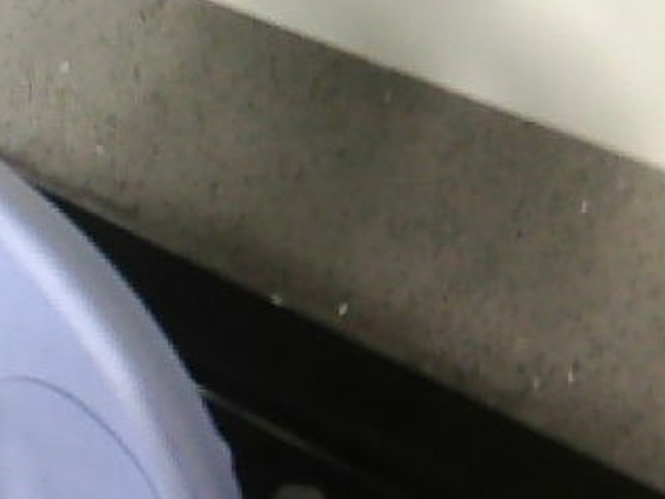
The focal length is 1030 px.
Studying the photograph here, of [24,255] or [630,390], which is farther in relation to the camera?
[630,390]

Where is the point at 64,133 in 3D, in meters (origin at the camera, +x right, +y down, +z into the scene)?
(-0.108, -0.046, 0.409)

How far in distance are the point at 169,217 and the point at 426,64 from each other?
0.369 ft

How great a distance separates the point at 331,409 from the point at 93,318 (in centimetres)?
24.5

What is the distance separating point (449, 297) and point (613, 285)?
0.055 m

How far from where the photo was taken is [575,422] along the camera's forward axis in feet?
1.110

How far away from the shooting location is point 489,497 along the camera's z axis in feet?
1.068

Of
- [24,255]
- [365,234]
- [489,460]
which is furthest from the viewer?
[365,234]

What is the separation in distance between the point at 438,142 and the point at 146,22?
134 millimetres

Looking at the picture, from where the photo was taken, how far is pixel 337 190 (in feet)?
1.266

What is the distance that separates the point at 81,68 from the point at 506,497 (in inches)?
9.44

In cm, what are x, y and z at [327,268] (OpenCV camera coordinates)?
(-0.2, 0.7, 37.2)

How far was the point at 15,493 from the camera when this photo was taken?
14.2cm

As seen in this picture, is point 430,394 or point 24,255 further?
point 430,394

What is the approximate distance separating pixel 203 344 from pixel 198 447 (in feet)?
0.846

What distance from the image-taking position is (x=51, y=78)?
1.382ft

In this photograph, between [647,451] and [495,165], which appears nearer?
[647,451]

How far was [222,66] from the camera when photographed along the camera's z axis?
41.6 centimetres

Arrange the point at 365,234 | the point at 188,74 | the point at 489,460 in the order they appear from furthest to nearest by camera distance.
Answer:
the point at 188,74
the point at 365,234
the point at 489,460

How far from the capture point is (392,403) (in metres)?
0.342

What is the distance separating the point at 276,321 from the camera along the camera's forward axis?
35.9 cm

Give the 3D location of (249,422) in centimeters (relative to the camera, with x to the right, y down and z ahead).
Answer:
(-2.8, 5.8, 34.3)

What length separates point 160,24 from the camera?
1.402 feet
